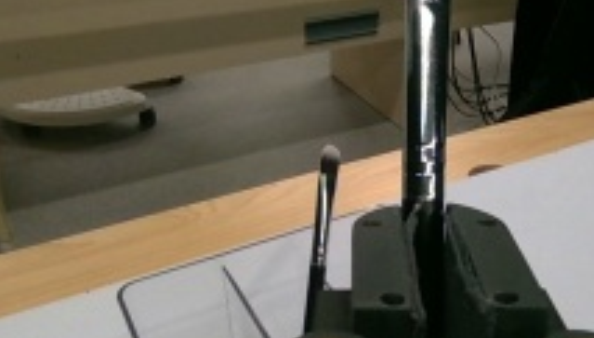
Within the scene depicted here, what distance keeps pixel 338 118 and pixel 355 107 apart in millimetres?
102

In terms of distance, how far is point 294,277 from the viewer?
1.263 ft

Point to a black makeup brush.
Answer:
(422, 68)

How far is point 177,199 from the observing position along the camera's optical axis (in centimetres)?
161.8

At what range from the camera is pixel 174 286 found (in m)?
0.249

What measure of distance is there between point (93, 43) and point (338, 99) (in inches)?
37.50

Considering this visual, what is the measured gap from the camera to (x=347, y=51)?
2.141 meters

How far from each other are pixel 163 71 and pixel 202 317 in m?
1.287

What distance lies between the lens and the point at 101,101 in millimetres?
1864

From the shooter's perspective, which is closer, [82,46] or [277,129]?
[82,46]

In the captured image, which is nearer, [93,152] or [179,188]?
[179,188]

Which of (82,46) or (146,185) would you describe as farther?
(146,185)

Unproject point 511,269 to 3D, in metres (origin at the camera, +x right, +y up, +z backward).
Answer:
(0.029, -0.014, -0.079)

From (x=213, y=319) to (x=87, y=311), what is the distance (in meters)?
0.150

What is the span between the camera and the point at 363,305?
0.074m

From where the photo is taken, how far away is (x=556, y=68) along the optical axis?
1471mm

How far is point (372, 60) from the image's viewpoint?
199.7 cm

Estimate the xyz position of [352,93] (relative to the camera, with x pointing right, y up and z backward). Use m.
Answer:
(0.204, 0.264, -2.174)
